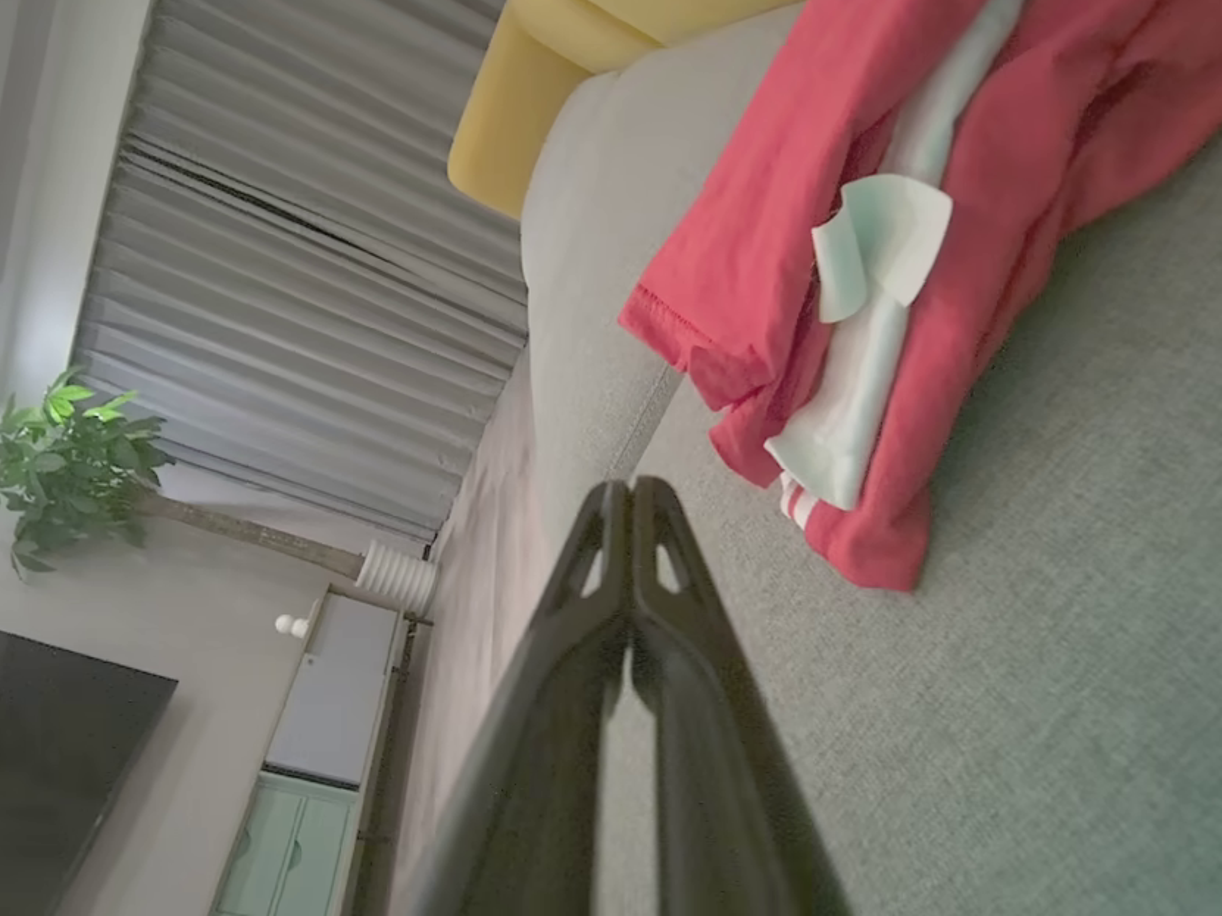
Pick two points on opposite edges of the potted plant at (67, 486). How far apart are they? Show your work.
Real span: about 73.7 cm
Opposite edges: (37, 570), (97, 404)
Span in the image = sqrt((97 - 37)^2 + (570 - 404)^2) = 177 px
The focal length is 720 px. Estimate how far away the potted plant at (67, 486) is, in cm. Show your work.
Distance from the camera = focal length * real span / span in the image = 720 * 73.7 / 177 = 299.8 cm
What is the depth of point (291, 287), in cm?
364.7
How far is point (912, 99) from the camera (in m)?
0.17
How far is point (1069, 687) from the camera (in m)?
0.14
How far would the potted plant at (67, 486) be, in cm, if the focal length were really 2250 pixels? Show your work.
Distance from the camera = focal length * real span / span in the image = 2250 * 73.7 / 177 = 936.9 cm
